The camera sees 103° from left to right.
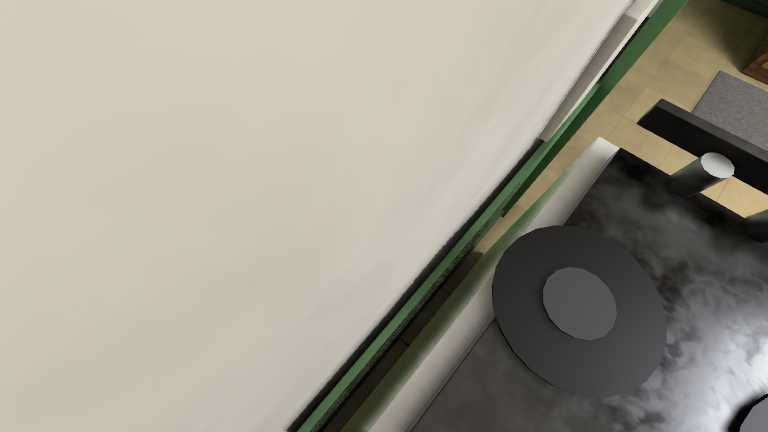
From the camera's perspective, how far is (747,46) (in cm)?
198.9

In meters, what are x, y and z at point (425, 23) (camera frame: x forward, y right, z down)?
(0.088, 0.012, -0.055)

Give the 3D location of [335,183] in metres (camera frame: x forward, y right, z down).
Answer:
(0.107, -0.017, -0.011)

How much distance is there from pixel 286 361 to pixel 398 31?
21.7 cm

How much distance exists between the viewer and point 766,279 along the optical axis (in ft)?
1.631

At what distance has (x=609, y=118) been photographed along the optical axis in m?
1.801

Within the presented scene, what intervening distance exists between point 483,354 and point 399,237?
32.6 centimetres

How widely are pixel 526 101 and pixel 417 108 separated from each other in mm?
227

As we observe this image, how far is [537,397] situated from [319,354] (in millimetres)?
341

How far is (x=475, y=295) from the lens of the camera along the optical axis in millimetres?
541

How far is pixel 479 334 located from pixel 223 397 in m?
0.421

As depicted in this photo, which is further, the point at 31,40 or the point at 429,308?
the point at 429,308

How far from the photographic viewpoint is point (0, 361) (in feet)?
0.178

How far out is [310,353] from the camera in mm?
267

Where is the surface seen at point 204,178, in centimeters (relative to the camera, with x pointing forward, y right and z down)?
(6.3, -3.7, -0.8)

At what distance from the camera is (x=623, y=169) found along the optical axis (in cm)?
58.4

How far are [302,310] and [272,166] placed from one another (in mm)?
116

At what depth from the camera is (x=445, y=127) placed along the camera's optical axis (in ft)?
0.525

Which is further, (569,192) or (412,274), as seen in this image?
(569,192)

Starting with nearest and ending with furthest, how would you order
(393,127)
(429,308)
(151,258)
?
(151,258) → (393,127) → (429,308)

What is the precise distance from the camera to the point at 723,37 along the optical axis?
6.648 ft

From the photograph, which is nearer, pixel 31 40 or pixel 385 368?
pixel 31 40

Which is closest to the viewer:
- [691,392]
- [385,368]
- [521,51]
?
[521,51]
